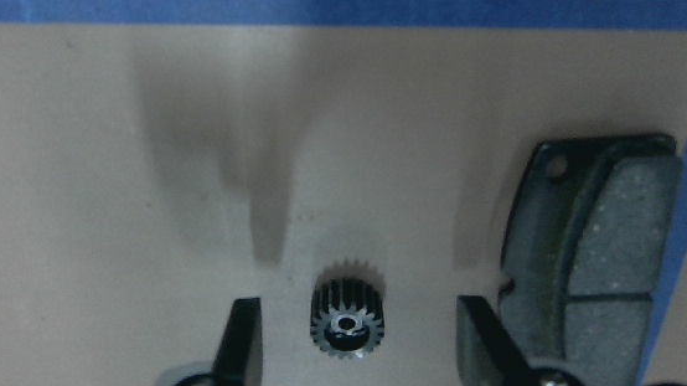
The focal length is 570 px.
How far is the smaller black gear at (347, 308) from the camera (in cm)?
16.8
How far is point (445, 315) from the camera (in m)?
0.175
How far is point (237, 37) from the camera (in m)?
0.140
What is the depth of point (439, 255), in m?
0.166
